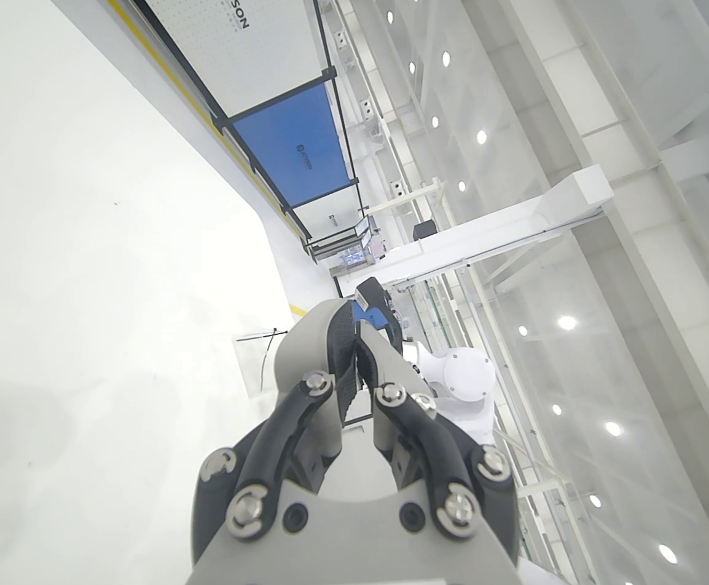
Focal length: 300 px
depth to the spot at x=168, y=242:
336 millimetres.
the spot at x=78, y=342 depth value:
195 millimetres.
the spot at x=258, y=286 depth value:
551 millimetres.
